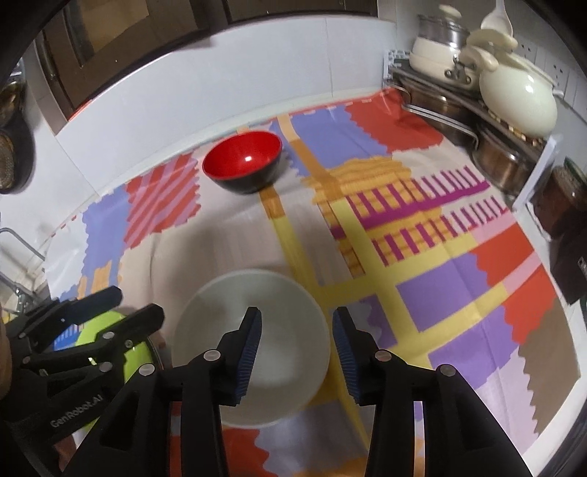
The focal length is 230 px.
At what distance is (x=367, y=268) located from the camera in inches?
9.81

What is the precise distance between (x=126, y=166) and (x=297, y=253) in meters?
0.42

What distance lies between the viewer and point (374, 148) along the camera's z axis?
36.4 cm

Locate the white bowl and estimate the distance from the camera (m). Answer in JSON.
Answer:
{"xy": [279, 330], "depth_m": 0.199}

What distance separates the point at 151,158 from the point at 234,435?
496 mm

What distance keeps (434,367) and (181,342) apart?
24.4cm

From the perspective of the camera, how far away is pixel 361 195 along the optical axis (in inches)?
12.04

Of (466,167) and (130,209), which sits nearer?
(466,167)

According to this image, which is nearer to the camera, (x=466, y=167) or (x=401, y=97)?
(x=466, y=167)

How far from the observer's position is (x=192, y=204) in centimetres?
34.7

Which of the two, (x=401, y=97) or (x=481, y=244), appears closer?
(x=481, y=244)

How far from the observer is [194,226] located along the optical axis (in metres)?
0.32

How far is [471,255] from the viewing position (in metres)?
0.23

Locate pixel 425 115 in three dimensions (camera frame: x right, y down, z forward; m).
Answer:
(0.239, -0.256, 0.315)

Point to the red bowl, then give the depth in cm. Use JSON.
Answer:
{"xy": [242, 163], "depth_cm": 34.5}

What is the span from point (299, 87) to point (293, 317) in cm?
44.2

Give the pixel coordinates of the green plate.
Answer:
(95, 330)

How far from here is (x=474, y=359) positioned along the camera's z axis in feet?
0.56

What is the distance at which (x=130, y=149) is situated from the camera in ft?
1.10

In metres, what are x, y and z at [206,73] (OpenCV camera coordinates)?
(-0.165, -0.323, 0.289)
